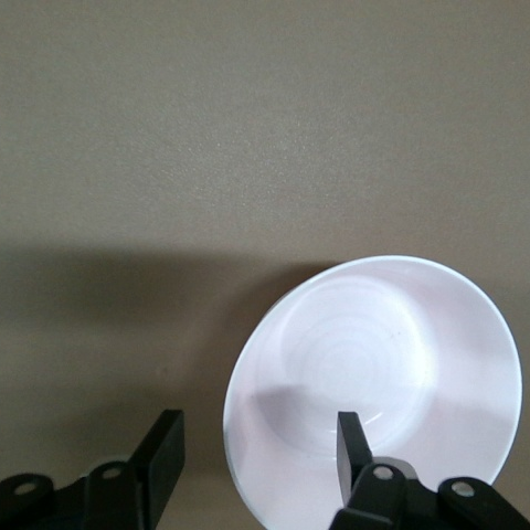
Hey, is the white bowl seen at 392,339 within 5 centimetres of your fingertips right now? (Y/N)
N.

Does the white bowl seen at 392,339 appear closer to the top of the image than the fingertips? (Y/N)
Y.

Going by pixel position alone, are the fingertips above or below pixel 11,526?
Above.

